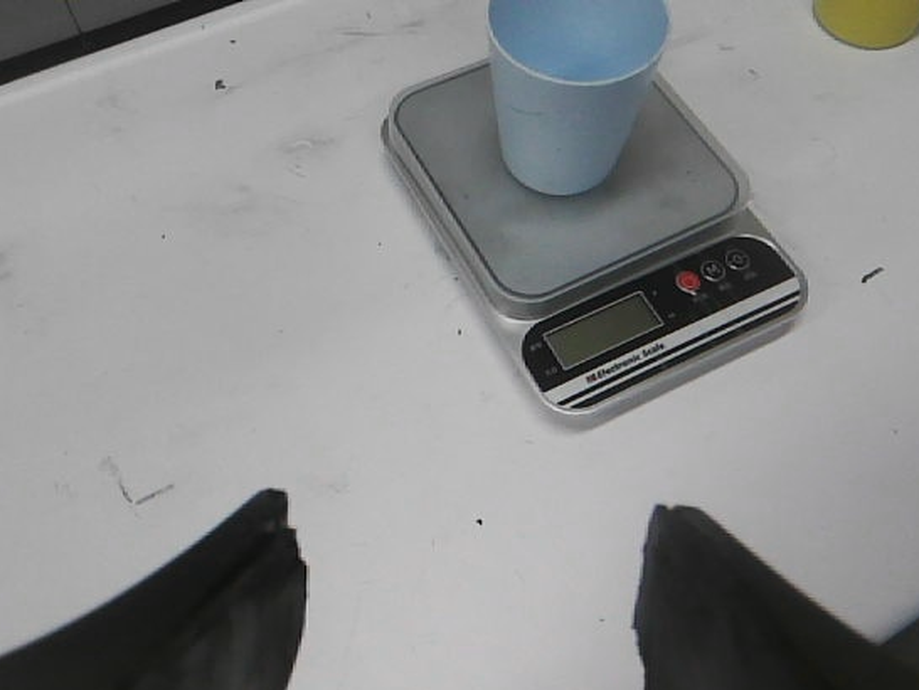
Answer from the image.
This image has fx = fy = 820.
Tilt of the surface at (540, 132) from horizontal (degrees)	79
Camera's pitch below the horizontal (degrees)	60
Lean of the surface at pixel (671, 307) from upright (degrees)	86
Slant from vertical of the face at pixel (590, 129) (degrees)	11
